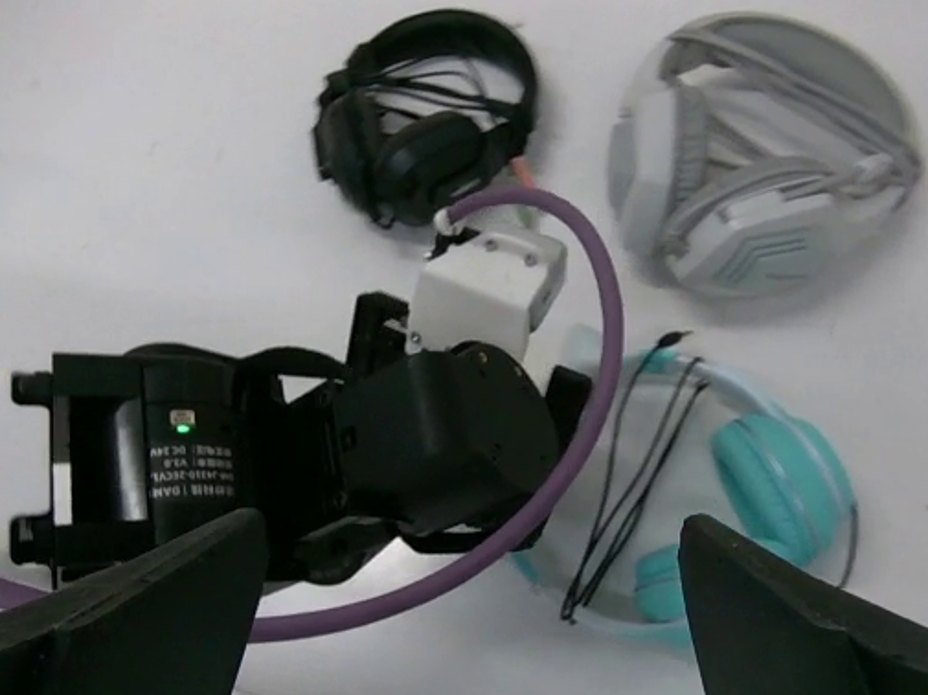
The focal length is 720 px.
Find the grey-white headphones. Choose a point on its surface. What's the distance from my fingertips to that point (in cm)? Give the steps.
Where the fingertips would meet: pixel (469, 529), depth: about 14.9 cm
Grey-white headphones: pixel (752, 228), depth: about 40.4 cm
Ahead = object depth - fingertip depth = 40.4 - 14.9 = 25.5 cm
Right of the fingertips: about 14.9 cm
Down from the fingertips: about -13.5 cm
Straight-line distance = sqrt(ahead^2 + right^2 + down^2) = sqrt(25.5^2 + 14.9^2 + (-13.5)^2) = 32.5 cm
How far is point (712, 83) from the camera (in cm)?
53.5
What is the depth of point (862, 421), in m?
0.455
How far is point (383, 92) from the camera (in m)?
0.538
